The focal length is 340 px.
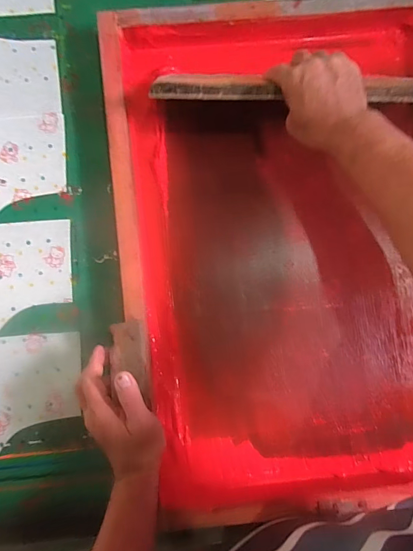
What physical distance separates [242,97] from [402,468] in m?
0.56

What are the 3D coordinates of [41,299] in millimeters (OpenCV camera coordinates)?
(-237, 43, 534)

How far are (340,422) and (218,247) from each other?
31.3 centimetres

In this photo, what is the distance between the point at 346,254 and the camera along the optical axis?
0.50 m

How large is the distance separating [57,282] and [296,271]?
0.35m

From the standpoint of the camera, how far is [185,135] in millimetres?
544

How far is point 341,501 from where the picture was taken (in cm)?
40.3

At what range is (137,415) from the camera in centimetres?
37.8

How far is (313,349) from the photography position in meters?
0.48

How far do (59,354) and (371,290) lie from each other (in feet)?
1.53

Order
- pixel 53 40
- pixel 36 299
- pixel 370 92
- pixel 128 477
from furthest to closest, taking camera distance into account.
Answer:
pixel 53 40 → pixel 36 299 → pixel 370 92 → pixel 128 477

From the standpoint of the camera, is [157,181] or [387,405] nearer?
[387,405]

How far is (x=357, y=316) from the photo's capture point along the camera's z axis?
480 millimetres

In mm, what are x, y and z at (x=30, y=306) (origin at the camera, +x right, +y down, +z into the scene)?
(-254, 52, 534)

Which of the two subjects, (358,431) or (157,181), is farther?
(157,181)

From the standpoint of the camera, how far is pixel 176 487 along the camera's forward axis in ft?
1.50

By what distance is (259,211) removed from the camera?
52.4cm

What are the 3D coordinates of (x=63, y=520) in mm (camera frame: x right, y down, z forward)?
(-213, 376, 508)

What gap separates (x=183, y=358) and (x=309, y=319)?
19.4 cm

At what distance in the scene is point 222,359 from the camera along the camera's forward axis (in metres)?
0.50

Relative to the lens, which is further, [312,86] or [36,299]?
[36,299]

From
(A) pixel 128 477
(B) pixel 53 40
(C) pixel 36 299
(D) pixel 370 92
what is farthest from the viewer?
(B) pixel 53 40

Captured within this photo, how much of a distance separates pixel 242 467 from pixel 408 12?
2.308 feet
